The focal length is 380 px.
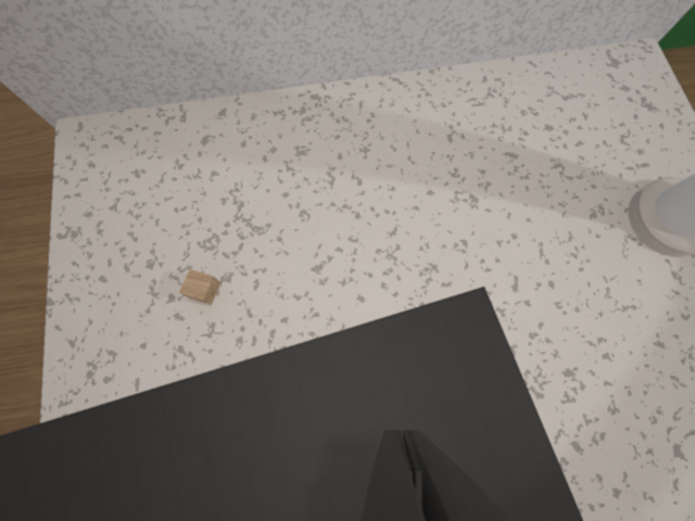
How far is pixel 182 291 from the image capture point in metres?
0.374

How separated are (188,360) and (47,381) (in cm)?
13.7

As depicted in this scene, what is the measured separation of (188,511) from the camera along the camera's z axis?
0.341 metres

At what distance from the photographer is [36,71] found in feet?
1.294

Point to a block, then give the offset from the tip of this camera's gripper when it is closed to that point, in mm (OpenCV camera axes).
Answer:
[200,287], offset (-167, -47, 230)

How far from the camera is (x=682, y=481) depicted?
1.162 ft

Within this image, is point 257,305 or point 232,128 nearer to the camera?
point 257,305

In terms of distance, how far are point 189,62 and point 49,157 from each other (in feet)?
3.466

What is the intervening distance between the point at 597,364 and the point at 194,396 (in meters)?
0.405

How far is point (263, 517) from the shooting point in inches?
13.39

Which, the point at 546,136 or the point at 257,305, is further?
the point at 546,136

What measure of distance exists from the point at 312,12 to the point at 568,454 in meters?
0.504

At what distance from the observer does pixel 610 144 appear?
0.461 metres

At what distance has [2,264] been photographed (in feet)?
3.483

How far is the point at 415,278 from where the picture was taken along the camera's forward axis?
40.8 cm

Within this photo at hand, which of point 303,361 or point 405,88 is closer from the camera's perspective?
point 303,361

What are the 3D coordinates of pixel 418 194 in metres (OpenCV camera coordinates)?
(0.082, -0.076, 0.437)

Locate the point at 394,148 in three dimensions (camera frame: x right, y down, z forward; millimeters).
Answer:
(57, -135, 455)
